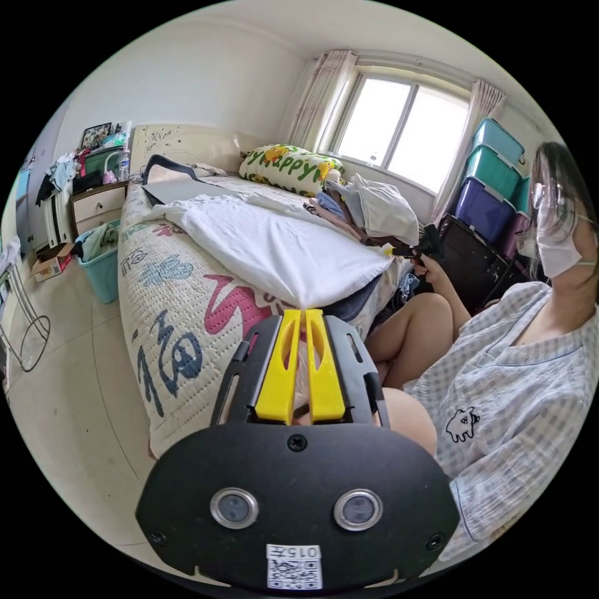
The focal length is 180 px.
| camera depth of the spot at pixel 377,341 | 23.5 in |
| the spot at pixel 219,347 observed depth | 6.6 in |
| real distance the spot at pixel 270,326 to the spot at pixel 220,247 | 10.9 in |
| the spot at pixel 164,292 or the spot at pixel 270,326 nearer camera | the spot at pixel 270,326 |
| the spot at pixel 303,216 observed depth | 24.5 in |
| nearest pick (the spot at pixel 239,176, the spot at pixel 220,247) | the spot at pixel 220,247 |
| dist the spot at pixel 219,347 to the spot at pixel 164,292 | 5.1 in |
